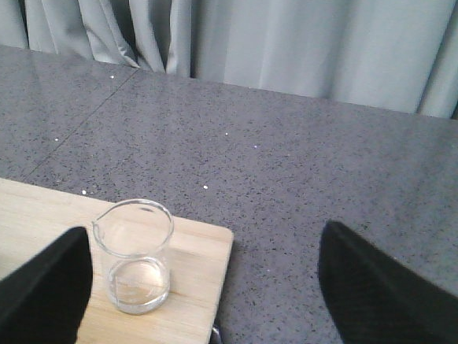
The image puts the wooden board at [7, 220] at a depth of 31.6 cm.
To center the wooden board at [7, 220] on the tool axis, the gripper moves 16.2 cm left and 9.6 cm down.
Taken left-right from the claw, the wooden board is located 16.2 cm left.
